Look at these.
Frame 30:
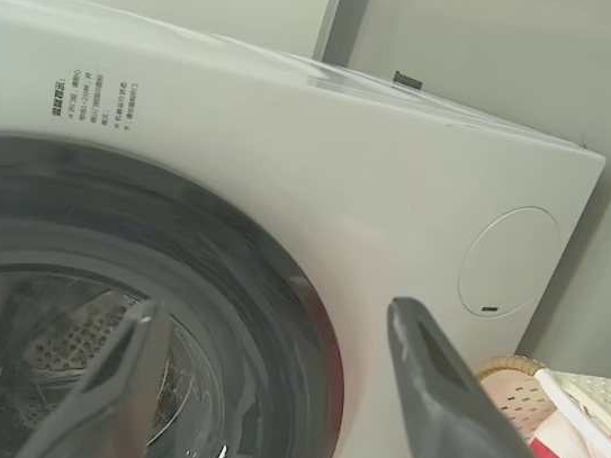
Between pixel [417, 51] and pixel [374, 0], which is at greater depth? pixel [374, 0]
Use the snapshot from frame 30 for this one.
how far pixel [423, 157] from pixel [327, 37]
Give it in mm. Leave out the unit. 681
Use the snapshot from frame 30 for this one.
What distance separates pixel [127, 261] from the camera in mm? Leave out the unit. 398
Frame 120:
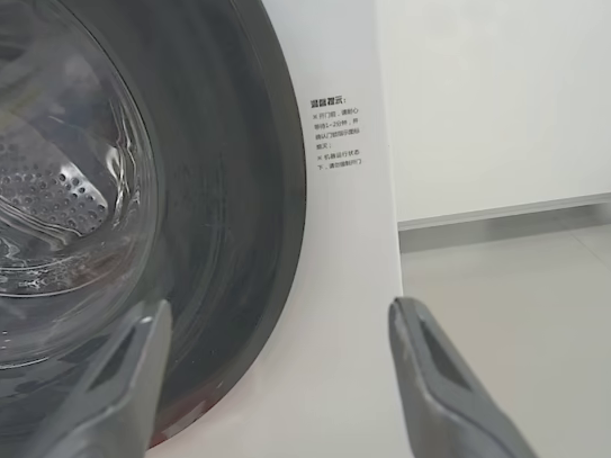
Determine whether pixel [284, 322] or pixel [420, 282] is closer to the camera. pixel [284, 322]
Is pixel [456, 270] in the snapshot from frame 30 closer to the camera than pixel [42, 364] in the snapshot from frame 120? No.
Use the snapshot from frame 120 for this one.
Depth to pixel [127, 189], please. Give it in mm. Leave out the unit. 415
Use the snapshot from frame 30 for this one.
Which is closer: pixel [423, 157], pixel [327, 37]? pixel [423, 157]
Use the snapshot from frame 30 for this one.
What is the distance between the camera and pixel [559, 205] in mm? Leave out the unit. 509
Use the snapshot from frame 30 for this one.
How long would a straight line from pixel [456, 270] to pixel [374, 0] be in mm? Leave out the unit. 737
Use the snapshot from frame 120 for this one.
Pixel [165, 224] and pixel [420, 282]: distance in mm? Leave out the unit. 763
